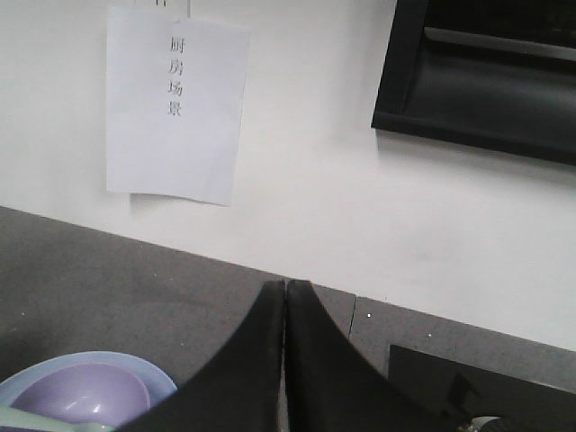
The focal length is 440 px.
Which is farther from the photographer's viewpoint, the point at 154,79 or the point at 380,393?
the point at 154,79

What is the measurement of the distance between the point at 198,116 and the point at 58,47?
0.846 feet

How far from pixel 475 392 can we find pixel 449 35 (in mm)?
451

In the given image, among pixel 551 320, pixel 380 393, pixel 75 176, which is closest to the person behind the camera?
pixel 380 393

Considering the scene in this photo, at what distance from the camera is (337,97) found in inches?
25.54

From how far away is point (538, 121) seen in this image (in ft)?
1.834

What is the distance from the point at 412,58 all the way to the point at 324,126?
17.4cm

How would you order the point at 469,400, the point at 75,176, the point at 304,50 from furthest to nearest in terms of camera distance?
the point at 75,176 > the point at 304,50 > the point at 469,400

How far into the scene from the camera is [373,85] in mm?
632

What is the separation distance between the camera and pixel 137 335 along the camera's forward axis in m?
0.606

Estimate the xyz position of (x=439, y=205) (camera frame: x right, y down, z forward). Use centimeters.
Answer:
(22.2, 1.0, 67.1)

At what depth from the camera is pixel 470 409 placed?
551mm

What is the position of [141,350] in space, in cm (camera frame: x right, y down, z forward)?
(-19.5, 19.7, 58.2)

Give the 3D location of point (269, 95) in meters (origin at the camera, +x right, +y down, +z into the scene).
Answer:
(-0.033, -0.156, 0.670)

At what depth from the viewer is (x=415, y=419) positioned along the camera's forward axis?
0.060m

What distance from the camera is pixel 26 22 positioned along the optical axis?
71.5cm

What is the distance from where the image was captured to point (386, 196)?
2.251 feet

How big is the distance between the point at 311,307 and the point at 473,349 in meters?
0.654

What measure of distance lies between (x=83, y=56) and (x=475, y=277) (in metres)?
0.711

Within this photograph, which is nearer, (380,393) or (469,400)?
(380,393)

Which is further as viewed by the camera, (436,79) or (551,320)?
(551,320)

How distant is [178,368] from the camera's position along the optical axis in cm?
56.3

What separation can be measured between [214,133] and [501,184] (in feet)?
1.422
